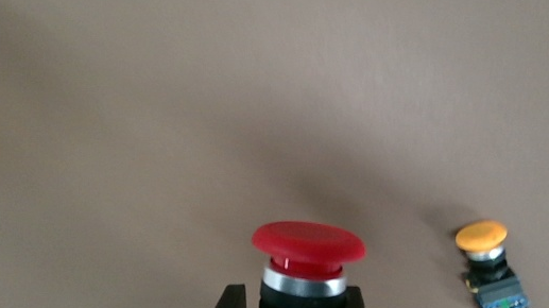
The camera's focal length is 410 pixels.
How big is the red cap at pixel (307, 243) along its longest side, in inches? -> 1.5 in
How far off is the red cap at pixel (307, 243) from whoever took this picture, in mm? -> 144 mm
